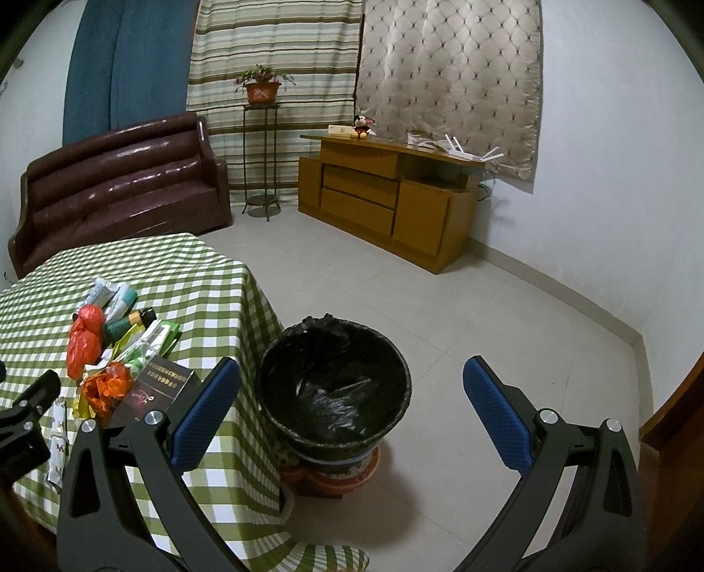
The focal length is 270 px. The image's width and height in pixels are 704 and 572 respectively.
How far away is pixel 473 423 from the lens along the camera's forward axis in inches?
29.53

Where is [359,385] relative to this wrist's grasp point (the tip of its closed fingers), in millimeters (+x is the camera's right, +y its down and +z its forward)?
(10, 128, 296)

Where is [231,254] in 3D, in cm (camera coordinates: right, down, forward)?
(-75.1, -18.6, 155.6)

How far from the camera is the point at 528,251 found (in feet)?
4.90

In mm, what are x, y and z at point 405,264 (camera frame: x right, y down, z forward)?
(313, -121, 1586)

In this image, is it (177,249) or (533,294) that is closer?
(177,249)

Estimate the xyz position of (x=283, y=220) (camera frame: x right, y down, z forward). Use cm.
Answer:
(-54.9, -50.8, 205.2)

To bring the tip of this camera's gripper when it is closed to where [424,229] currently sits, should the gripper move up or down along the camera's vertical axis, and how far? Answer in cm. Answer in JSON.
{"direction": "up", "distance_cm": 34.2}

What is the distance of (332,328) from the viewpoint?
1.341 ft

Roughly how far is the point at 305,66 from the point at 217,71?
0.79m

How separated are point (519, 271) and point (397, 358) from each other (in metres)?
1.60

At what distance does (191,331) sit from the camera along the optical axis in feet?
0.80

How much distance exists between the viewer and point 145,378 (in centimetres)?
16.6

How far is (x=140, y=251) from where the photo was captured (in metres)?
0.42

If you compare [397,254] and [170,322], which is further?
[397,254]

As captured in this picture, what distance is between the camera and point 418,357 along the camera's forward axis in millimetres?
999

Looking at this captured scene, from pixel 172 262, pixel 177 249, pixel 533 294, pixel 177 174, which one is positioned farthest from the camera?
pixel 177 174

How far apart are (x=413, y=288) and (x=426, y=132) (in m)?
1.12

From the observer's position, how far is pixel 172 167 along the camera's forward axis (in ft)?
5.55

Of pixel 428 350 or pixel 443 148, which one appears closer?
pixel 428 350

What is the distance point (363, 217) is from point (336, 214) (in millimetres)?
262

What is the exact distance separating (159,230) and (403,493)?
6.405 feet

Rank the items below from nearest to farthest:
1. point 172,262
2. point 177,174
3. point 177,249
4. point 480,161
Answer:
point 172,262
point 177,249
point 480,161
point 177,174

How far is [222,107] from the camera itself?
1.80 metres

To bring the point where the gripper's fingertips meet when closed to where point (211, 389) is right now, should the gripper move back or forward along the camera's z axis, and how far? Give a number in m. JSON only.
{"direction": "back", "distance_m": 0.048}

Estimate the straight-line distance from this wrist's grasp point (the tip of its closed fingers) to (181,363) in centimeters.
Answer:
18.2

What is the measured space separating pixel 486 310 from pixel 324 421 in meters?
1.15
